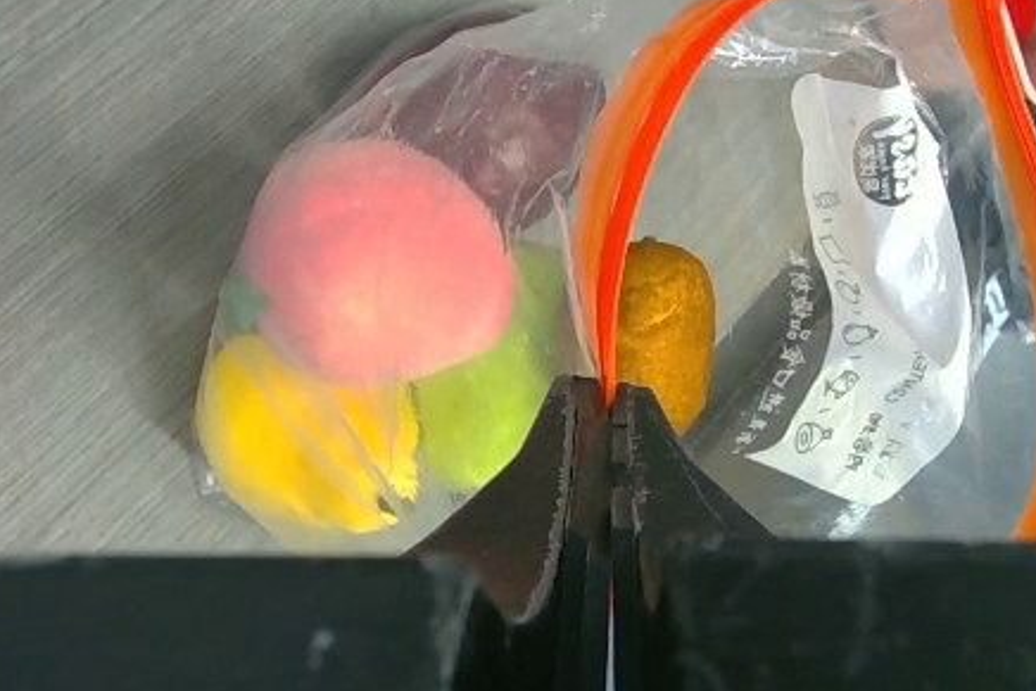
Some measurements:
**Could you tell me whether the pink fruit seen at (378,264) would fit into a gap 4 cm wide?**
no

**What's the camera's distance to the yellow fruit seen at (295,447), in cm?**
28.0 cm

